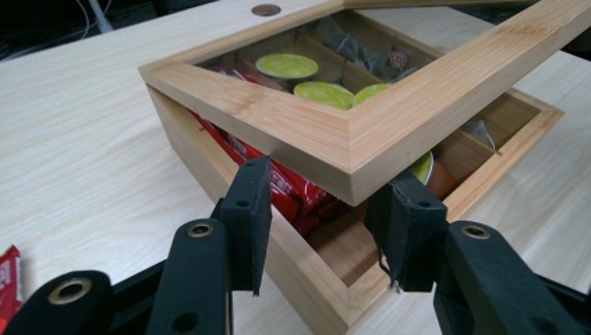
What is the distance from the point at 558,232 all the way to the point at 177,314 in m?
0.30

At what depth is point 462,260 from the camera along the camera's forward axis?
60mm

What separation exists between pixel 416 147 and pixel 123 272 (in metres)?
0.22

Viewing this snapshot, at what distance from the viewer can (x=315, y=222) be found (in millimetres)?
211

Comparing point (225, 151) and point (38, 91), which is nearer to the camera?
point (225, 151)

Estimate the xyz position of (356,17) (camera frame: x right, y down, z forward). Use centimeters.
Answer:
(6.2, -15.4, 31.0)

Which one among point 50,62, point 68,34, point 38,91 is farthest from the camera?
point 68,34

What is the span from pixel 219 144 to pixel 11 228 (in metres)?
0.19

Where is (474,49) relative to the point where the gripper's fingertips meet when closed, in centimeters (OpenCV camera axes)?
(7.0, -6.0, 2.0)

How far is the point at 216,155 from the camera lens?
19.1 cm

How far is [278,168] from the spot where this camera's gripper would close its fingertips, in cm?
8.1

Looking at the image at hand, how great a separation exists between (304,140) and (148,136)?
267 millimetres

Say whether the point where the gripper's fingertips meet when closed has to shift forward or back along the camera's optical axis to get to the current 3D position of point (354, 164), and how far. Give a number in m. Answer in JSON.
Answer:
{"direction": "back", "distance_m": 0.036}

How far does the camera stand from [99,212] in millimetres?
250

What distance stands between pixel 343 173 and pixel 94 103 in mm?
365

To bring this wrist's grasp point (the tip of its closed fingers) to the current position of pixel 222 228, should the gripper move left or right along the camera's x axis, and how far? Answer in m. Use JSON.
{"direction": "left", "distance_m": 0.026}

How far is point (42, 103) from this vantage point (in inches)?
13.43

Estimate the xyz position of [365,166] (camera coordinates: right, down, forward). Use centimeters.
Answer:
(1.8, 0.0, 7.7)

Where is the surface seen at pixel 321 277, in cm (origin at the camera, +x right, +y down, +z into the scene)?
(1.2, 5.2, 14.3)

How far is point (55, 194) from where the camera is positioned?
0.858 ft

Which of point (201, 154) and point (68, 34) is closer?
point (201, 154)

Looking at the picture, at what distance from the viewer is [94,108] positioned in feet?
1.10

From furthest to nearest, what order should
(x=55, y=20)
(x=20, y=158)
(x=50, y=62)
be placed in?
(x=55, y=20) → (x=50, y=62) → (x=20, y=158)

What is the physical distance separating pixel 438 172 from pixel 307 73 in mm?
126

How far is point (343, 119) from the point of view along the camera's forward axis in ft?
0.31

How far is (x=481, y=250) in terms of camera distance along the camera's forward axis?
2.38 inches

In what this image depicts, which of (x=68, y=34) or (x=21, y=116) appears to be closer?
(x=21, y=116)
